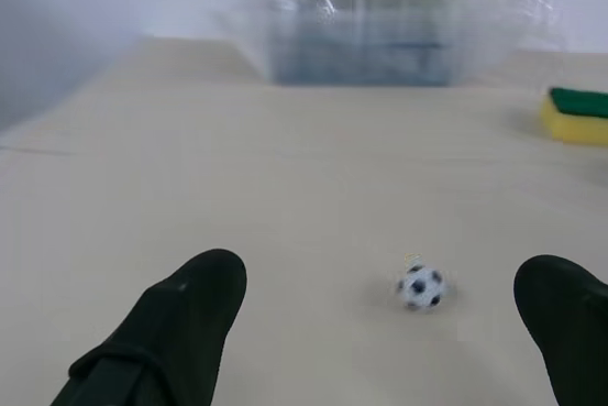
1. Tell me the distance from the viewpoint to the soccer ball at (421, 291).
about 8.7 in
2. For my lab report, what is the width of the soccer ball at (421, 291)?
about 0.9 in
